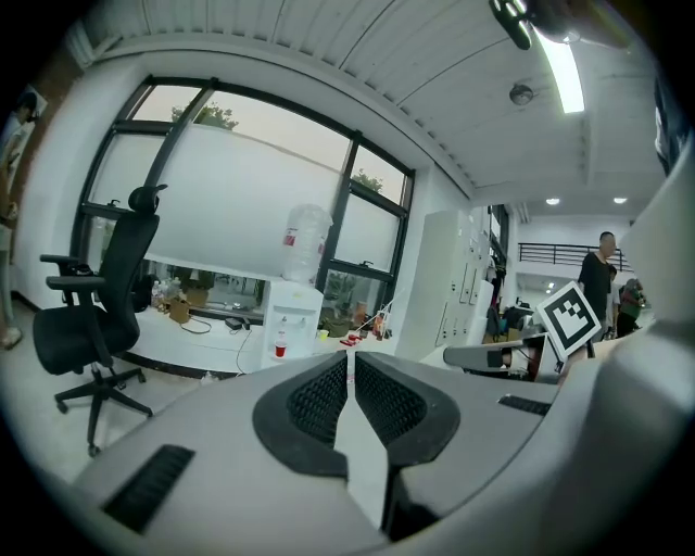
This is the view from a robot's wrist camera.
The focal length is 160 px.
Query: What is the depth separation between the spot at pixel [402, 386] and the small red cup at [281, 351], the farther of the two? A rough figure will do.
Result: by 0.8m
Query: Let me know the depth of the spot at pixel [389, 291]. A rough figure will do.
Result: Roughly 2.0m from the viewpoint.
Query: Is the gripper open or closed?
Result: The gripper looks closed, or very nearly so.
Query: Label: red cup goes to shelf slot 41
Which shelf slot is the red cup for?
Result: The red cup goes to shelf slot 41.
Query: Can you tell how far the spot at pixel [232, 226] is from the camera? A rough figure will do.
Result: About 1.2m.
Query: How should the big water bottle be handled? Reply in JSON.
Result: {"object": "water bottle", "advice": "Keep it upright and support it with both hands, as it may be heavy."}
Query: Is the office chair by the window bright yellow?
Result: No, it's black.
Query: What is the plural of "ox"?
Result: Oxen
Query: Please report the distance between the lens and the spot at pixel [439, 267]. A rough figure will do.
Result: 1.5m, roughly.
